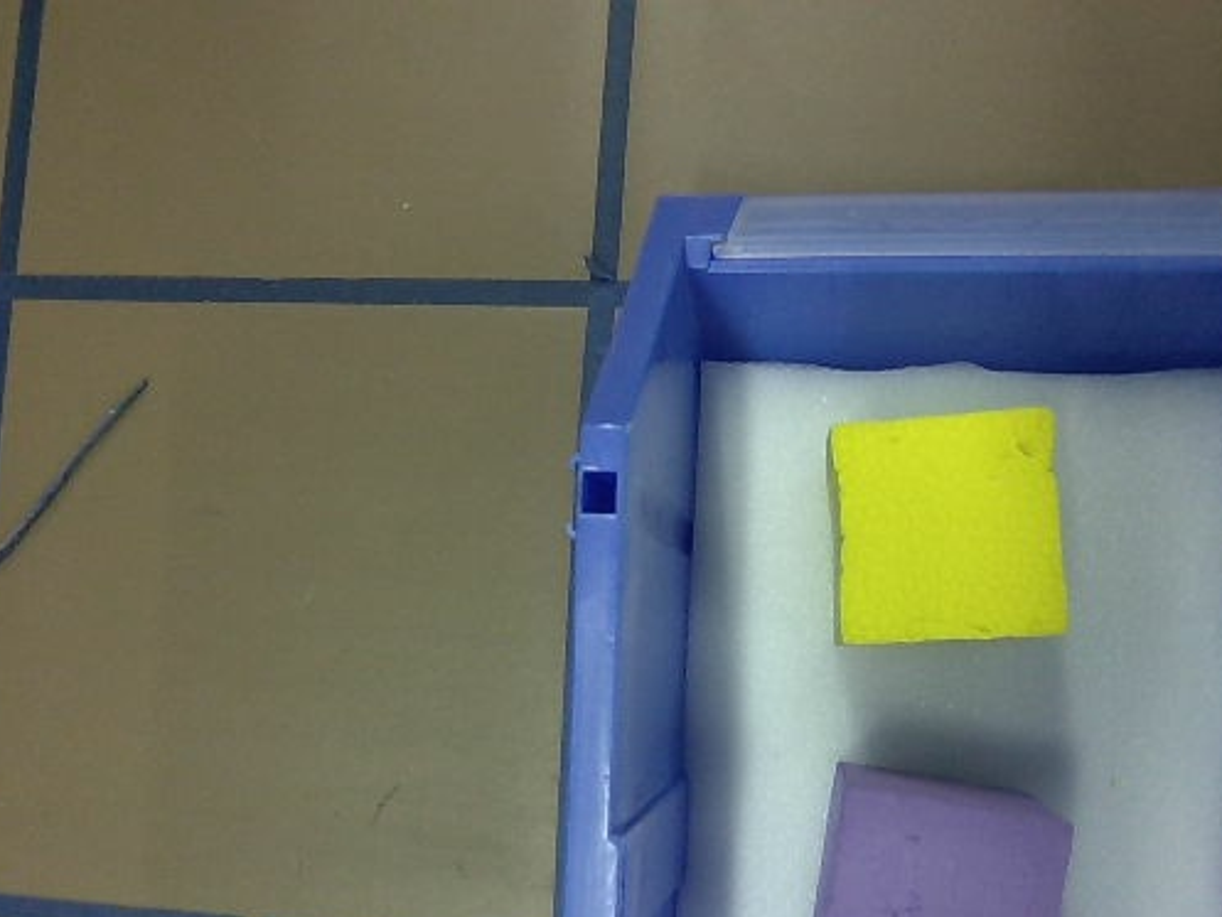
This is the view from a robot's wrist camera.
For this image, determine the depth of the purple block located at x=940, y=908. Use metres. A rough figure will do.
0.29 metres
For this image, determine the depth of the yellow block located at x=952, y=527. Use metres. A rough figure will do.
0.29 metres
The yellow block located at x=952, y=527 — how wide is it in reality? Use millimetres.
57 millimetres
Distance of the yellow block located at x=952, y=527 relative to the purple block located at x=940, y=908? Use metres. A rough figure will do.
0.10 metres
